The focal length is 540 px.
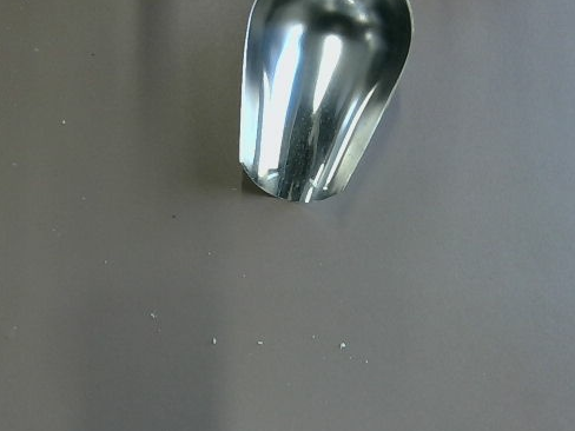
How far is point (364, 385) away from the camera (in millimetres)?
346

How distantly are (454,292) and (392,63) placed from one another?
0.149m

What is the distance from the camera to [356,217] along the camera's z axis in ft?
1.167

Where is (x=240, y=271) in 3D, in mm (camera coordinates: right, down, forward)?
(-30, 36, 350)

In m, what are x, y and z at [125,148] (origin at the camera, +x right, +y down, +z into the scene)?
(-0.107, -0.044, 0.355)

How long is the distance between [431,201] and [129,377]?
0.737ft

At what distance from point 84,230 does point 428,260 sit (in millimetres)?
224

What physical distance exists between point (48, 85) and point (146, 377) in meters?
0.204

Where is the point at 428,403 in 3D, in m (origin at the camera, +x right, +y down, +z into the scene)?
(0.088, 0.118, 0.346)

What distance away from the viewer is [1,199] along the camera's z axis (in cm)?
34.9

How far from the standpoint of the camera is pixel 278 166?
0.343 m

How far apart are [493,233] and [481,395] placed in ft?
0.334

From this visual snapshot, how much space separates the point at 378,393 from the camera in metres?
0.346

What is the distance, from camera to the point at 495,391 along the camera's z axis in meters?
0.348

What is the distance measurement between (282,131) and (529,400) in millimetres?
229

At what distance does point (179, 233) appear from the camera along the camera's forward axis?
351 mm

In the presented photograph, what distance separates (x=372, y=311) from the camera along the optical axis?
1.150 ft

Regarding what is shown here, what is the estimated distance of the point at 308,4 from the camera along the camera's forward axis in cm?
33.9
